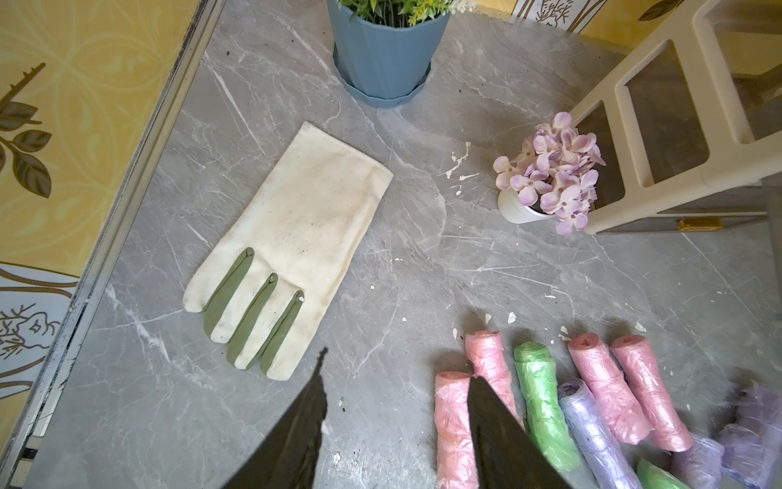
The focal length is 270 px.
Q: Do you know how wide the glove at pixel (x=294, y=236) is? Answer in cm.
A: roughly 13.3 centimetres
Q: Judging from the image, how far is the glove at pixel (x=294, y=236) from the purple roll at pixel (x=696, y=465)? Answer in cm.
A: About 47.3 centimetres.
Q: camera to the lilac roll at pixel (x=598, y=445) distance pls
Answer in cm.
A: About 27.4 centimetres.
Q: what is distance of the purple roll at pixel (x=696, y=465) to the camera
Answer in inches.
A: Estimated at 10.9 inches.
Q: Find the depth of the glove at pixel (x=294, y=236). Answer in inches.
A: Depth: 12.1 inches.
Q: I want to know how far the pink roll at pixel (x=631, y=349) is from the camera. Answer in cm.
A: 29.8 centimetres.
